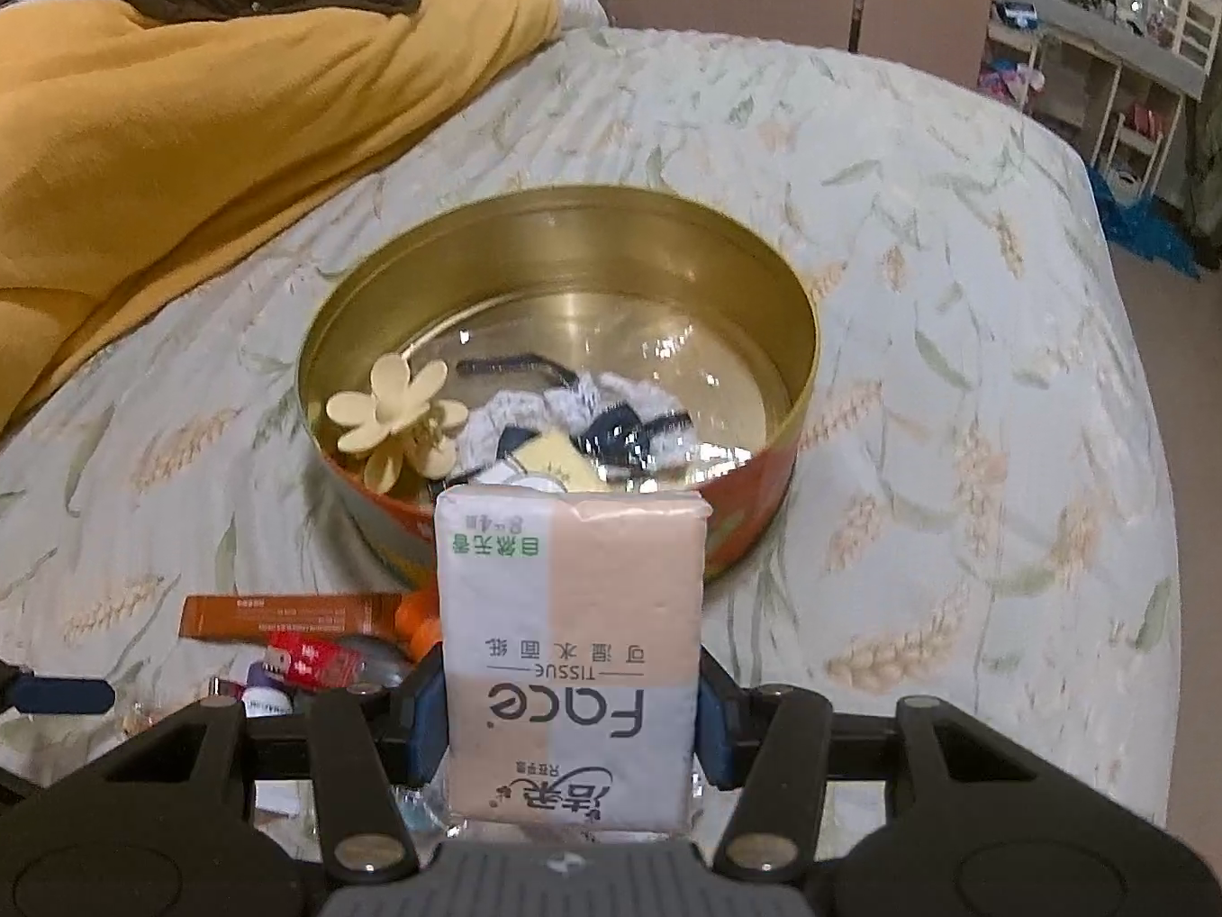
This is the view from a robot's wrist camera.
Which direction, left or right, is a sideways-moving arm going if it passes over the tissue pack before the cream flower hair clip? -> left
For an observer way out past the tissue pack and the cream flower hair clip, facing the camera, which would be the foreground object, the cream flower hair clip or the tissue pack? -> the cream flower hair clip
If the camera pans steadily, which direction, right or left, makes the cream flower hair clip drop out of view soonest? -> right
In the OpenGL convention, where the camera looks down the negative z axis, which object has the more negative z value, the tissue pack or the cream flower hair clip? -> the cream flower hair clip
